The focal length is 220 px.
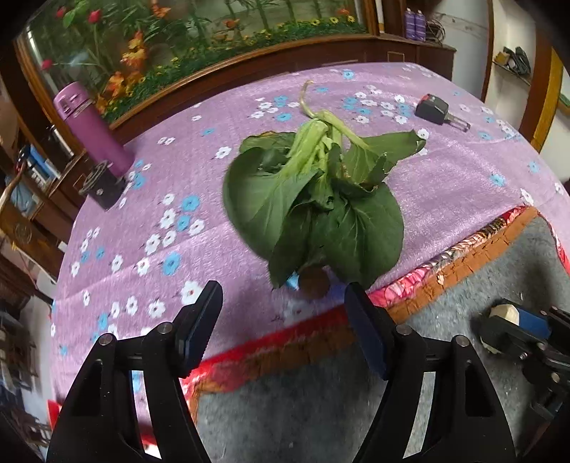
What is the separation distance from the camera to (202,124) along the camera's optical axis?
0.35 metres

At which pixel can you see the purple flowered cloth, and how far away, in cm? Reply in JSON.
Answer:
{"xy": [463, 185], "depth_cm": 16.7}

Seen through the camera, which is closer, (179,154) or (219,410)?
(219,410)

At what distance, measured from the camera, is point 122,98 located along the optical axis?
2.428 feet

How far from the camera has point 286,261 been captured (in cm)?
13.0

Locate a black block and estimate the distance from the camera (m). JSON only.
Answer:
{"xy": [105, 185], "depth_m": 0.264}

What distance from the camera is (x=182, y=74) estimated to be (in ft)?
2.64

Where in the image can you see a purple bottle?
(89, 125)

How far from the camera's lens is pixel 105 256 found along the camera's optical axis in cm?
22.5

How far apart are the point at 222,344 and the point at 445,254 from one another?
0.18m

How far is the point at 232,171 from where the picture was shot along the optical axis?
0.11m

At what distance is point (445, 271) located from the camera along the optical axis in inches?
4.80

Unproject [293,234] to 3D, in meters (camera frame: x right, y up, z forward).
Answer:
(0.006, -0.001, 0.121)

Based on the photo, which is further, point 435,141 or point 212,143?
point 212,143

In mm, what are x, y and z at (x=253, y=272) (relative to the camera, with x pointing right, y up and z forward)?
(-22, -31, 170)

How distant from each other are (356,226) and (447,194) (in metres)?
0.13

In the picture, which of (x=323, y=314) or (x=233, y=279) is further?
(x=233, y=279)

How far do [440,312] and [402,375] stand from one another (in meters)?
0.09

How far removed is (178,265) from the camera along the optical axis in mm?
190

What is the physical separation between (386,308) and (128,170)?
0.45 metres
